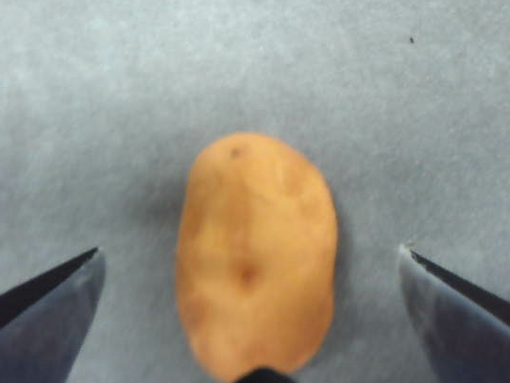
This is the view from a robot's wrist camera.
Prompt: Am I right that the potato is wider than 2cm? Answer yes or no.
Response: Yes

Prompt: What's the depth to the potato? Give it in cm. A rough figure will do. Reply in plain English.
Response: The range from the camera to the potato is 14cm.

Prompt: How long is the potato physically? Give it in cm. A rough figure will do. Reply in plain English.
Response: Tip to tip, the potato measures about 8cm.

